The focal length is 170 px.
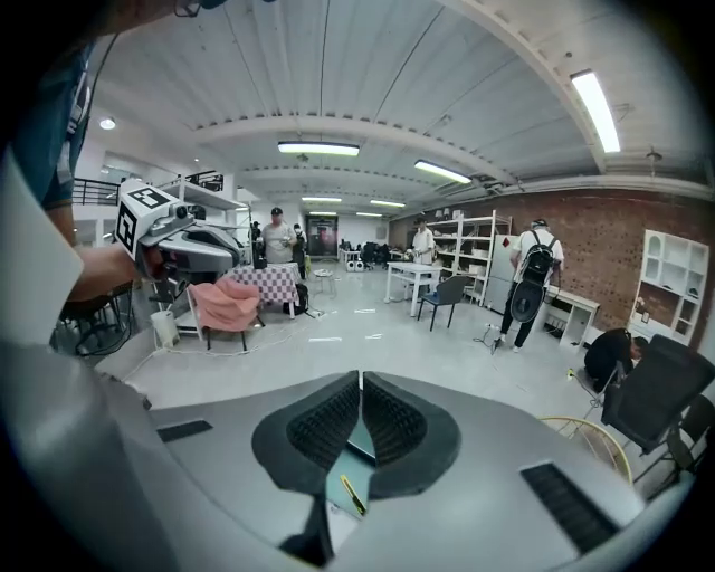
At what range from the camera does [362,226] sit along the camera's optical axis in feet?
20.39

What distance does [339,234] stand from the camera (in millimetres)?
6317

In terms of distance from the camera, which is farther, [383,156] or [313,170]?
[313,170]

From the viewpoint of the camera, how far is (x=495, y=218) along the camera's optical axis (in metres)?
2.87

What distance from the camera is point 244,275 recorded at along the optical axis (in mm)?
2306

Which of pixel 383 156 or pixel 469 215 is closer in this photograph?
pixel 383 156

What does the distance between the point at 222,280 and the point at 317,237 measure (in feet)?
15.63

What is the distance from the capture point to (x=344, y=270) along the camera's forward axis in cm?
679.0

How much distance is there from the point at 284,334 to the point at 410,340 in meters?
1.74

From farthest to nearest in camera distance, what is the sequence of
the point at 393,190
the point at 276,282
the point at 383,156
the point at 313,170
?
the point at 393,190 → the point at 313,170 → the point at 383,156 → the point at 276,282

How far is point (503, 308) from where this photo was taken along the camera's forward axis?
9.391 ft

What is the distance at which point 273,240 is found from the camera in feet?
9.31

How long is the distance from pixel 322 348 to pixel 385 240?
17.907 feet

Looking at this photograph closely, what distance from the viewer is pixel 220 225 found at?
226.2 cm

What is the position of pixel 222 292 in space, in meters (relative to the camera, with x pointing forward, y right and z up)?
(1.942, -1.859, -0.053)

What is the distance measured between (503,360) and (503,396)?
655mm

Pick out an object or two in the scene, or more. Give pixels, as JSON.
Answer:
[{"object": "knife", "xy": [354, 495]}]

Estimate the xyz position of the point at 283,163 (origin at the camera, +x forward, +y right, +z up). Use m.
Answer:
(3.366, -1.852, 3.028)
